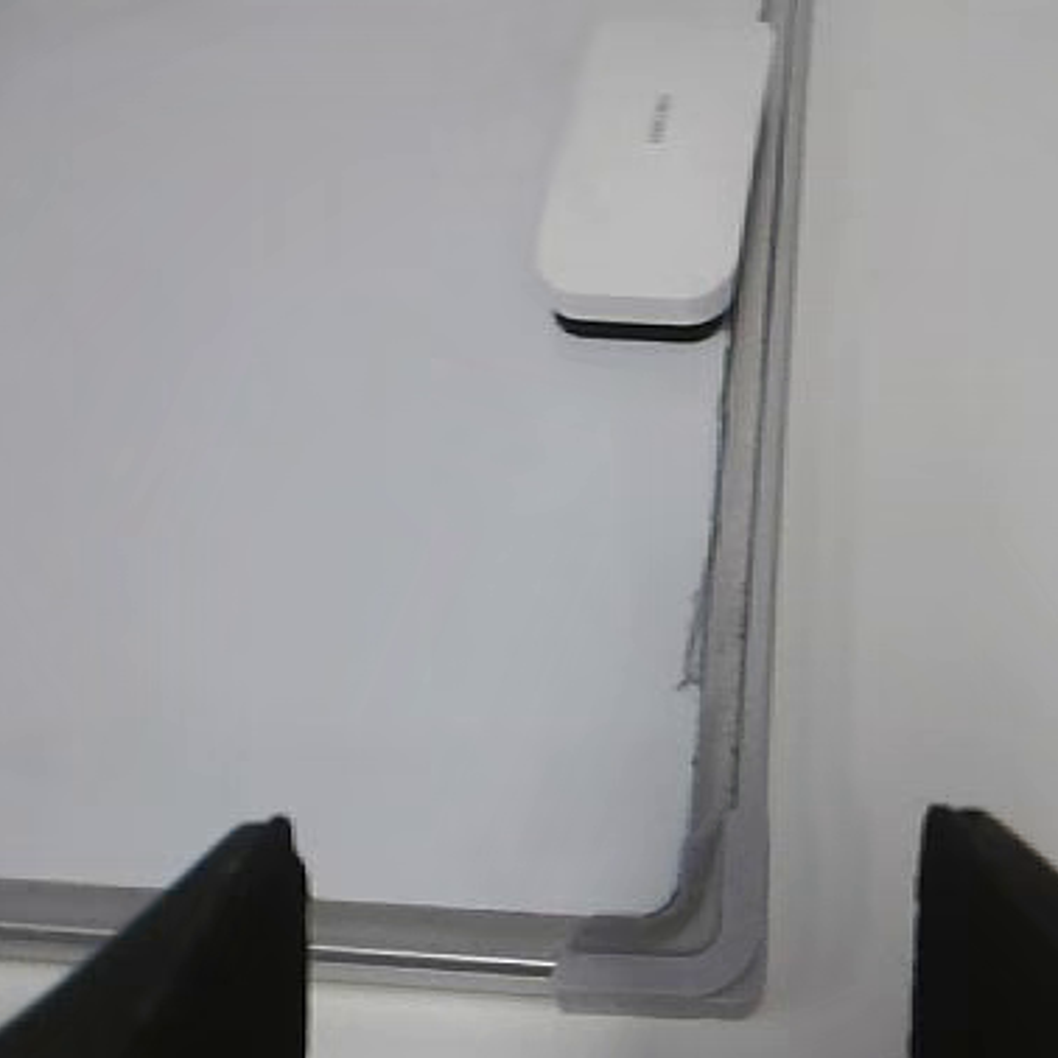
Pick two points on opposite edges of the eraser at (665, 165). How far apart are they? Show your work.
Physical size ≈ 6.4 cm
Opposite edges: (557, 147), (750, 180)
Apparent size = √((750 - 557)² + (180 - 147)²) = 196 px
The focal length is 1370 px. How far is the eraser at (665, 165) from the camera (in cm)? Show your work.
Distance from the camera = focal length · physical size / apparent size = 1370 · 6.4 / 196 = 44.7 cm
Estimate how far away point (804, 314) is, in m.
0.43
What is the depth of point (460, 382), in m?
0.42
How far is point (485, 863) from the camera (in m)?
0.33
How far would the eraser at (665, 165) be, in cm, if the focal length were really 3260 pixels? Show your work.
Distance from the camera = focal length · physical size / apparent size = 3260 · 6.4 / 196 = 106.4 cm
